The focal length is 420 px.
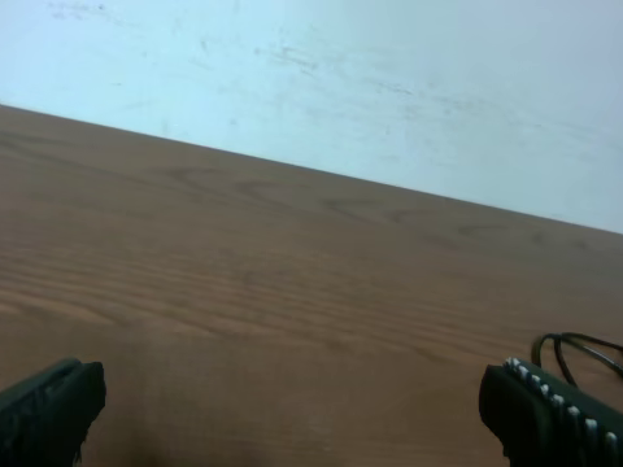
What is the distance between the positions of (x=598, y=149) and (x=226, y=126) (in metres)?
0.585

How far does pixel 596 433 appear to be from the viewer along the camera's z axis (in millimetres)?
68

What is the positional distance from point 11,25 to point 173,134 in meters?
0.221

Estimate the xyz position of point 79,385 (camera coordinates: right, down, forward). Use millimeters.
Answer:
(-51, 33, 90)

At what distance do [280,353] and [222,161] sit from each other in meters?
0.329

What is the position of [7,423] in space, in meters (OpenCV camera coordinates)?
(-0.049, 0.031, 0.066)

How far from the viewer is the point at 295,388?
0.295m

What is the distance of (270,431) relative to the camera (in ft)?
0.860

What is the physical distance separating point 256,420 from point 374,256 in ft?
0.822

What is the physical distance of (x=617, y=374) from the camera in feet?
1.360

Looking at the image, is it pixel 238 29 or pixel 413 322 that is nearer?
pixel 413 322

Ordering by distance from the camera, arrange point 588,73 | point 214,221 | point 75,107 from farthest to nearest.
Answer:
point 588,73 → point 75,107 → point 214,221

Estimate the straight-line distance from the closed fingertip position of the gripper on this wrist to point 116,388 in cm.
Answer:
20.8

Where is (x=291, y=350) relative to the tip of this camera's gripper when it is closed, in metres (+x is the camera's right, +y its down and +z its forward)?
(-0.011, 0.056, 0.228)

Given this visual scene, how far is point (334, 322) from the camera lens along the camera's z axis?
0.364m

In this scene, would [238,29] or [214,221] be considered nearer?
[214,221]

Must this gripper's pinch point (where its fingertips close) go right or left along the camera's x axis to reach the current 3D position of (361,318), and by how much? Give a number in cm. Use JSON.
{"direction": "right", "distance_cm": 4.9}

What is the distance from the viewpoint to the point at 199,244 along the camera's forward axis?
1.319 ft

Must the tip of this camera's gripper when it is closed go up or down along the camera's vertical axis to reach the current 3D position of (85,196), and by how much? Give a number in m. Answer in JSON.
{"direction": "up", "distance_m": 0.071}

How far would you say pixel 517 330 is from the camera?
0.429 m

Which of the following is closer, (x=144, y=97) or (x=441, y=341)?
(x=441, y=341)

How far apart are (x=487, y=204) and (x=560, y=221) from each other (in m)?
0.143

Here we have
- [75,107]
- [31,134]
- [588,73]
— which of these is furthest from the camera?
[588,73]

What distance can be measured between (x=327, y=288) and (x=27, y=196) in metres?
0.299

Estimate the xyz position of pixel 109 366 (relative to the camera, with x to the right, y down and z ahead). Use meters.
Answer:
(-0.131, 0.086, 0.267)

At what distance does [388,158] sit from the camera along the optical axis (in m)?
0.641

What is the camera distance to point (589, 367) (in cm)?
41.2
